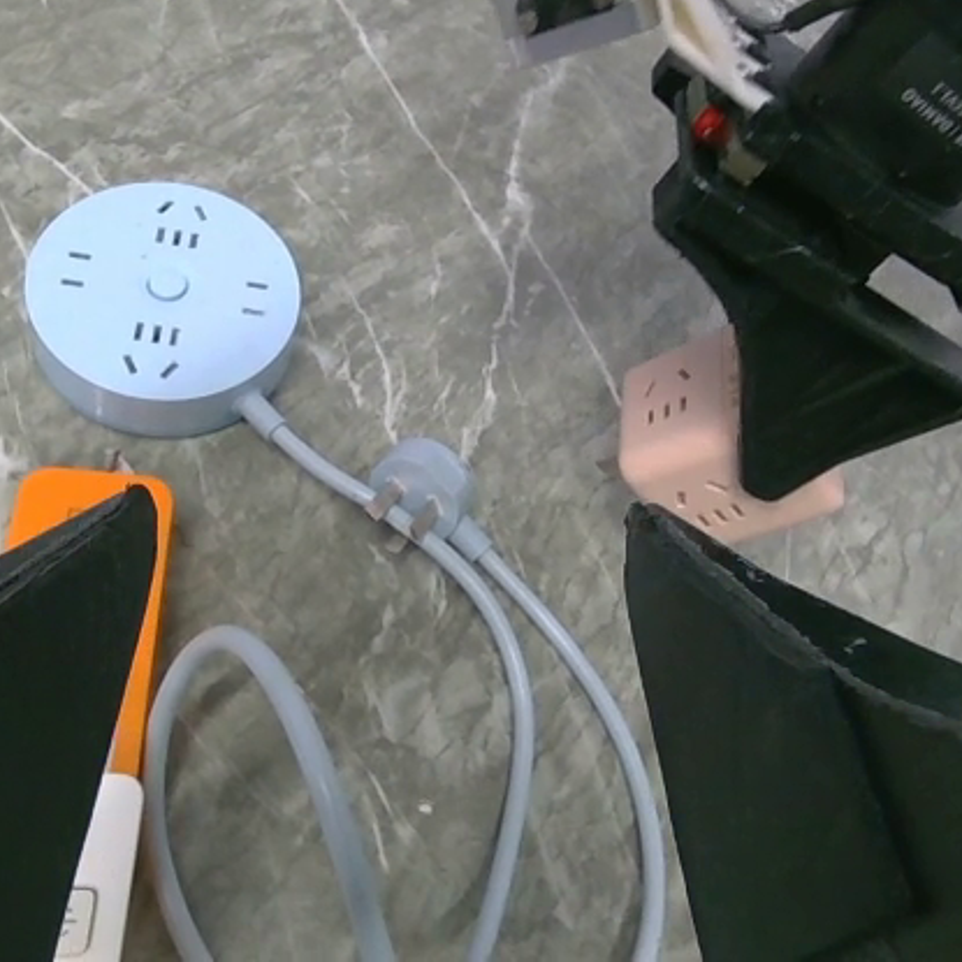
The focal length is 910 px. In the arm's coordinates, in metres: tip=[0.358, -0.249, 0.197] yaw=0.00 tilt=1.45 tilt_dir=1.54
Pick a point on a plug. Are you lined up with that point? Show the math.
Plug: pixel (682, 395)
Going straight down, the gripper lands at: (274, 750)
Offset right in the picture ≈ 0.120 m
Offset up in the picture ≈ 0.107 m
Picture right, in the arm's axes = (cos(yaw), sin(yaw)) = (cos(0.00), sin(0.00)) = (1.000, 0.000)
Picture up, in the arm's axes = (-sin(yaw), cos(yaw)) = (0.000, 1.000)
Move = offset right × picture right + offset up × picture up = 0.120 × (1.000, 0.000) + 0.107 × (0.000, 1.000) = (0.120, 0.107) m
Target = tip + move = (0.358, -0.249) + (0.120, 0.107) = (0.478, -0.142) m
Length of the move = √(0.120² + 0.107²) = 0.161 m
Lined up (within 0.02 m)? 0.161 ≥ 0.02, so no
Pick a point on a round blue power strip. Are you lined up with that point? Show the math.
Round blue power strip: pixel (161, 288)
Going straight down, the gripper lands at: (274, 750)
Offset right in the picture ≈ -0.061 m
Offset up in the picture ≈ 0.152 m
Picture right, in the arm's axes = (cos(yaw), sin(yaw)) = (cos(0.00), sin(0.00)) = (1.000, 0.000)
Picture up, in the arm's axes = (-sin(yaw), cos(yaw)) = (0.000, 1.000)
Move = offset right × picture right + offset up × picture up = -0.061 × (1.000, 0.000) + 0.152 × (0.000, 1.000) = (-0.061, 0.152) m
Target = tip + move = (0.358, -0.249) + (-0.061, 0.152) = (0.297, -0.097) m
Length of the move = √((-0.061)² + 0.152²) = 0.164 m
Lined up (within 0.02 m)? 0.164 ≥ 0.02, so no
